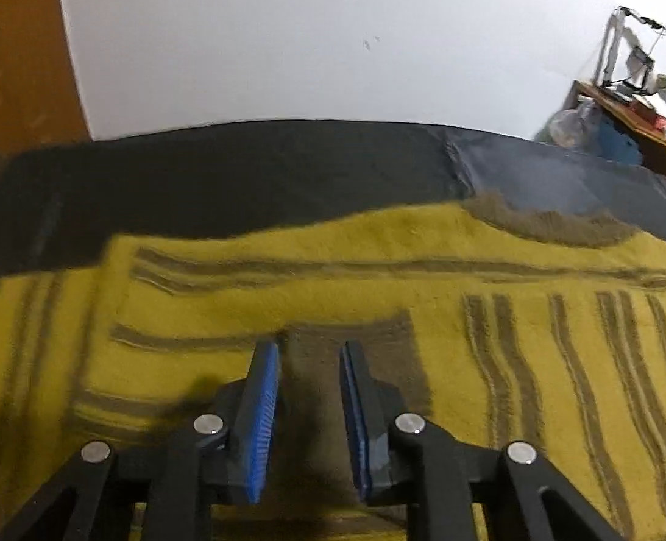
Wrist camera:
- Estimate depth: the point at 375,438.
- 3.0 inches
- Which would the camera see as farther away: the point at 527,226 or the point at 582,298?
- The point at 527,226
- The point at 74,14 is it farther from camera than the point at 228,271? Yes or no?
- Yes
